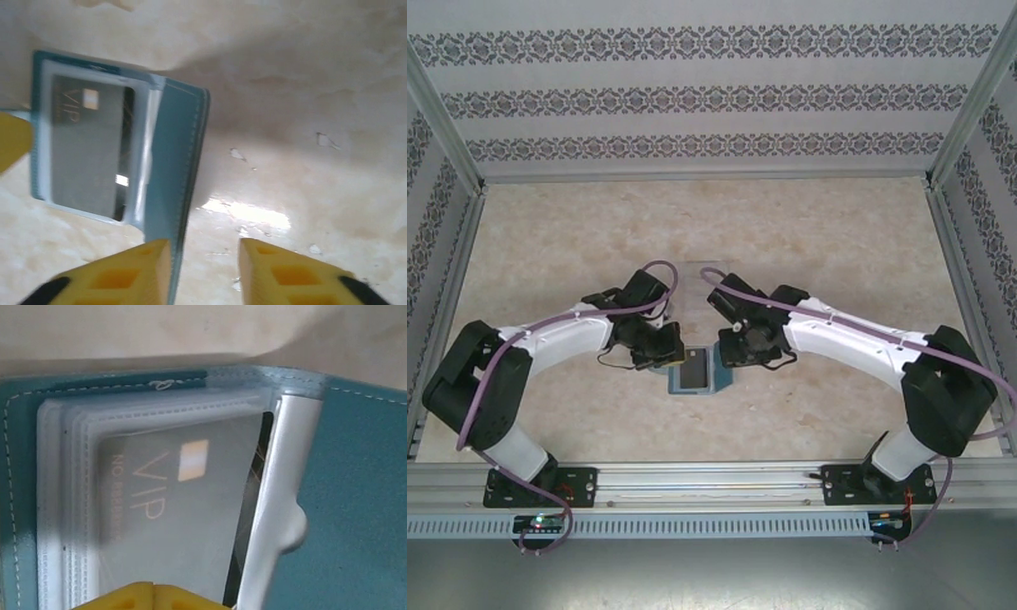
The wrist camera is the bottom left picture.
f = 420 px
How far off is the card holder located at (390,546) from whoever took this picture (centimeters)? about 13.6 cm
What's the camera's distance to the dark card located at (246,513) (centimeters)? about 13.9 cm
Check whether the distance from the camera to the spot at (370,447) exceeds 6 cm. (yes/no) yes
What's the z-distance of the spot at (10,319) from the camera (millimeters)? about 81 mm
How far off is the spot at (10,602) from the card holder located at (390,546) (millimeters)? about 112 mm
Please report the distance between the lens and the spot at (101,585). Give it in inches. about 4.3 in
